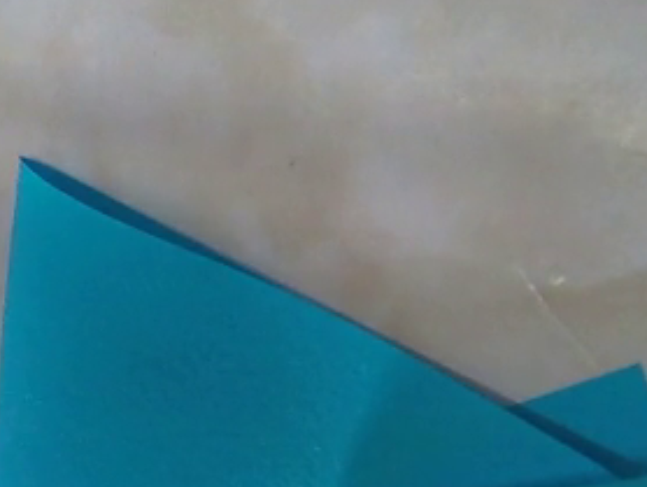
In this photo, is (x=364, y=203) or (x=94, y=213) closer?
(x=364, y=203)

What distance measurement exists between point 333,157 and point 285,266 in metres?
0.012

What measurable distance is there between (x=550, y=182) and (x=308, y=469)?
0.036 meters

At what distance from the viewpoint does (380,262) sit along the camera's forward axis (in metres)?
0.083

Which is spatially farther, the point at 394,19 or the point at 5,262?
the point at 5,262

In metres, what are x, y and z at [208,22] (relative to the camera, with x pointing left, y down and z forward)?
(0.012, -0.022, 0.094)

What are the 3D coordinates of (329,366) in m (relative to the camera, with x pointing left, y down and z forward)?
(-0.001, 0.012, 0.086)

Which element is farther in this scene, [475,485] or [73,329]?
[73,329]

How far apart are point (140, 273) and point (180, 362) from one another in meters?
0.011

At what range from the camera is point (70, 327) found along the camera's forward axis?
0.356ft

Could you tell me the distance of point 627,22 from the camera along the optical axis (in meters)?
0.067

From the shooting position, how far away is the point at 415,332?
3.20 inches

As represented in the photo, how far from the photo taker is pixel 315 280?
0.088 m

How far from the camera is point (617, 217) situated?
6.9cm

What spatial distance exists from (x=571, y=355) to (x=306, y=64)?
1.41 inches

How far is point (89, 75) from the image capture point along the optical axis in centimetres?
10.7

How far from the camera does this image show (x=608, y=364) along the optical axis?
0.070 m

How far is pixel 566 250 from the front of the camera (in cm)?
7.1

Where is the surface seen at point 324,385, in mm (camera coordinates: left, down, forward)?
(0, 13, 86)
